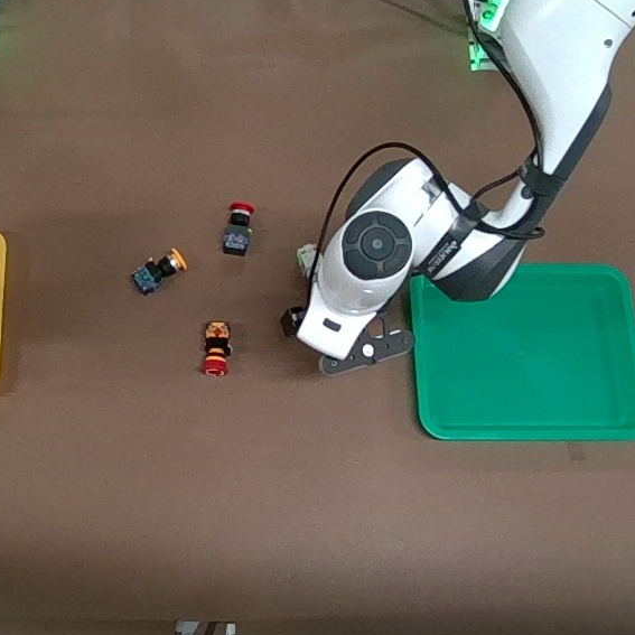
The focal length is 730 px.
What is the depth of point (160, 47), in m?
1.25
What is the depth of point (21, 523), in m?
1.01
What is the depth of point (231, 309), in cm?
110.7
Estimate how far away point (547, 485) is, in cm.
102.2
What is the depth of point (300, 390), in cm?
106.8
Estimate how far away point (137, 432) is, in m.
1.05
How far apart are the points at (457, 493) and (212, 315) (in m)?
0.43
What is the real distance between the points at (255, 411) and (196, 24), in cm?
67.9
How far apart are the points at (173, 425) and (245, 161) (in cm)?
44.3
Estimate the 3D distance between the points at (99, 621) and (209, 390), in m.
0.34
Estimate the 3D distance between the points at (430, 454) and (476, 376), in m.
0.14
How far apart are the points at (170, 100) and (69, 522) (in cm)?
68.8
